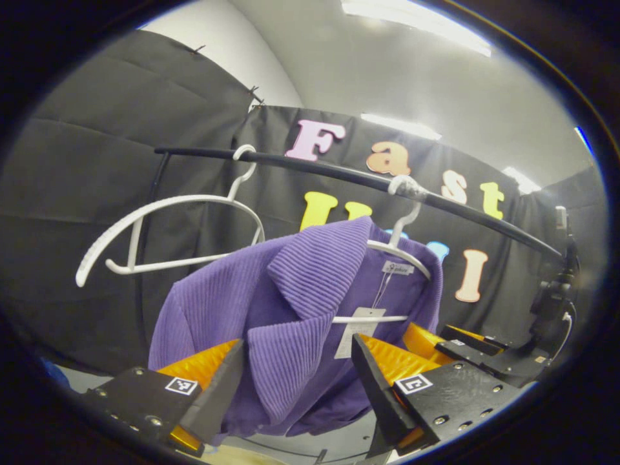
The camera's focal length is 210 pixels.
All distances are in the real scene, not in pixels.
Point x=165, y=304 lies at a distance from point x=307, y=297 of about 12 cm.
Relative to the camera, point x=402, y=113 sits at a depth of 219 cm.
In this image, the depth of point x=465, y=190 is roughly 91 cm.
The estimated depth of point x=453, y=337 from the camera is 13 cm.
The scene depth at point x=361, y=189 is 100 cm.
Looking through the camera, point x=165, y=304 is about 13 cm away.
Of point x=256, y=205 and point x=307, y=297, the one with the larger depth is point x=256, y=205.
